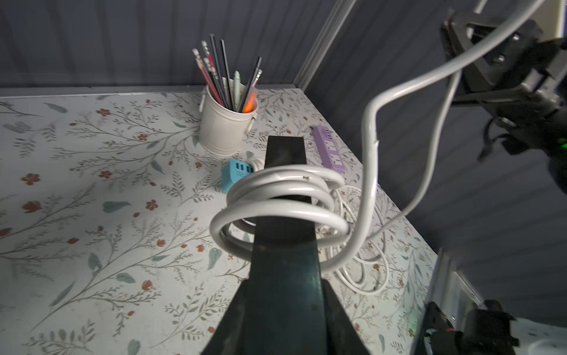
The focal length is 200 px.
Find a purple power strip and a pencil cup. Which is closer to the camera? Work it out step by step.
Purple power strip: pixel (329, 154), depth: about 56.5 cm
Pencil cup: pixel (225, 124), depth: about 36.6 cm
Comparison: 36.6 < 56.5
Answer: pencil cup
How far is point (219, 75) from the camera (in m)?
0.363
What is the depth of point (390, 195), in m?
0.687
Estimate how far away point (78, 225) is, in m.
0.261
